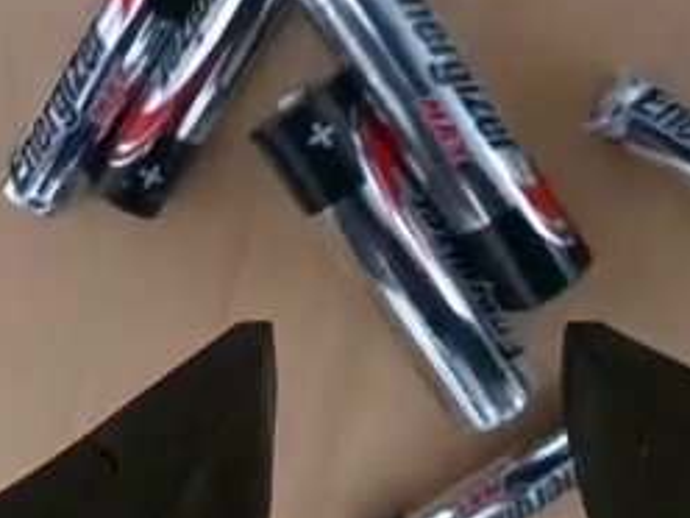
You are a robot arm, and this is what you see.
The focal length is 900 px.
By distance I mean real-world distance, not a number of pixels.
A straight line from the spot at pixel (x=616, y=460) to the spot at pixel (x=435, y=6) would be 5.9 centimeters long.
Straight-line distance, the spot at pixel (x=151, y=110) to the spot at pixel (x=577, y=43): 5.4 centimeters.
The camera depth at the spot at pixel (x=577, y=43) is 11.3 centimeters.
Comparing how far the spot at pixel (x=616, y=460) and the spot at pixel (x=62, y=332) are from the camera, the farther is the spot at pixel (x=62, y=332).
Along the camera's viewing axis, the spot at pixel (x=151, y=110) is 11.1 centimeters out.
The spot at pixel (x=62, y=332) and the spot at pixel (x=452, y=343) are 5.6 centimeters apart.
